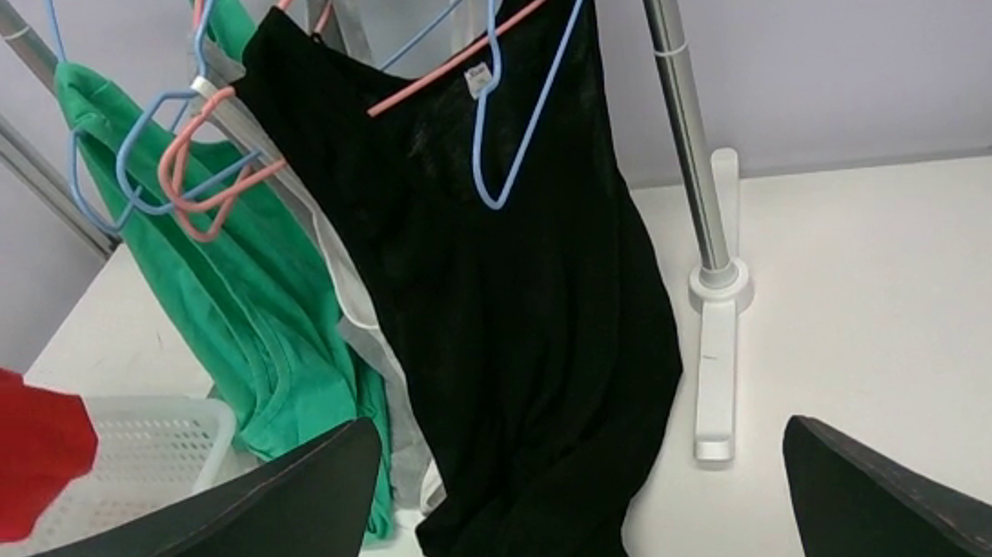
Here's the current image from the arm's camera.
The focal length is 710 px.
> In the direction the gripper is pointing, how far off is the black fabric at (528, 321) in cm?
28.0 centimeters
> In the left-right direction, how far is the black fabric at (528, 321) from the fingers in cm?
Left by 4.1 centimeters
